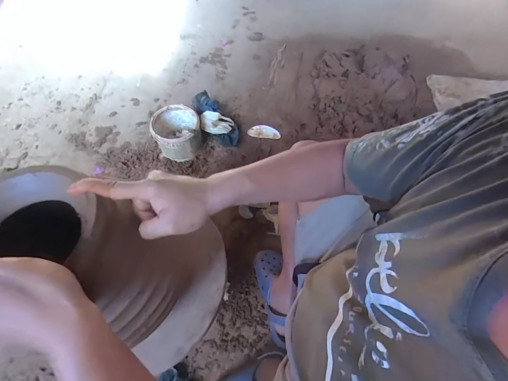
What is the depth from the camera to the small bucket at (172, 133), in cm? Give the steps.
Opposite edges: (178, 104), (178, 162)
Actual size across the line of sight ≈ 23.5 cm
Apparent size = 162 - 104 = 58 px
Focal length ≈ 250 px
Distance = focal length · actual size / apparent size = 250 · 23.5 / 58 = 101.3 cm
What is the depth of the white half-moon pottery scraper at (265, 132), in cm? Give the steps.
Opposite edges: (246, 131), (280, 134)
Actual size across the line of sight ≈ 14.9 cm
Apparent size = √((280 - 246)² + (134 - 131)²) = 34 px
Distance = focal length · actual size / apparent size = 250 · 14.9 / 34 = 109.6 cm
